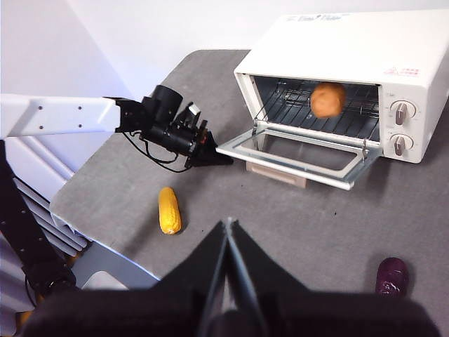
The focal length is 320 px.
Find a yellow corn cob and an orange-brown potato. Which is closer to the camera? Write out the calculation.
Yellow corn cob: at (169, 210), depth ≈ 69.9 cm
Orange-brown potato: at (327, 97), depth ≈ 58.5 cm
Compare the depths: 58.5 < 69.9
Closer: orange-brown potato
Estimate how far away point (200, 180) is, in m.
0.775
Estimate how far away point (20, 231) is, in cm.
52.6
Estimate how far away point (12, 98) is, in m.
0.434
